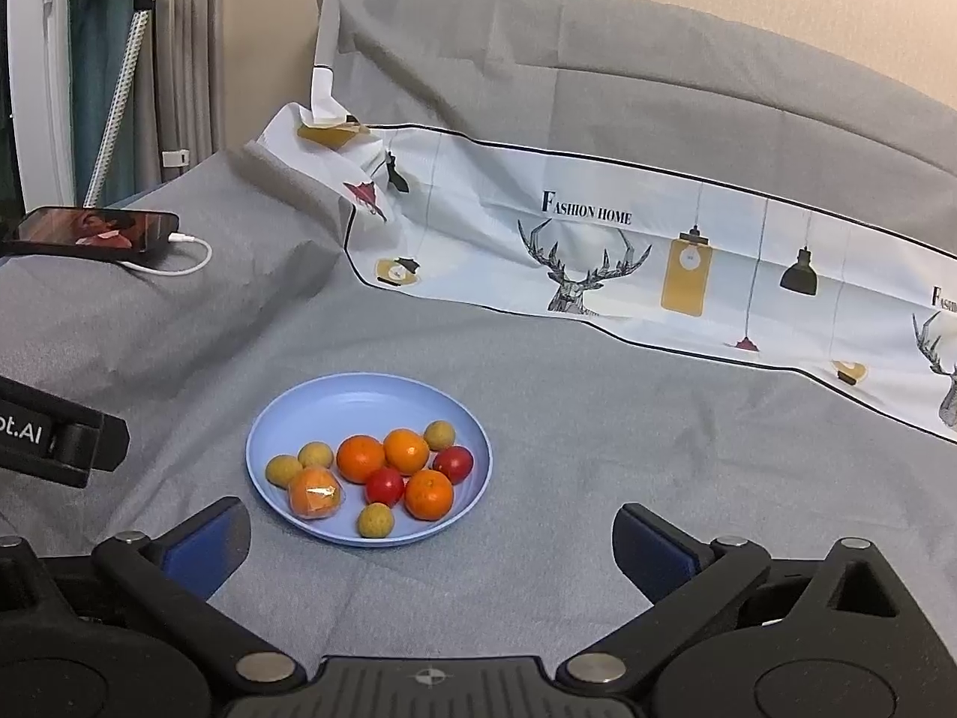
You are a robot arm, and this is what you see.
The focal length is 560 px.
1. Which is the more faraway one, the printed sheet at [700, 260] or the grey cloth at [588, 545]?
The printed sheet
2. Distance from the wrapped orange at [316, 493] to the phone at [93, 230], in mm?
289 mm
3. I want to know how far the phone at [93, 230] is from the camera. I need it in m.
0.398 m
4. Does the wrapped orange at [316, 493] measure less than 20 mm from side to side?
No
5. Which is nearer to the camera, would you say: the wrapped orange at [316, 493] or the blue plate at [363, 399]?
The wrapped orange
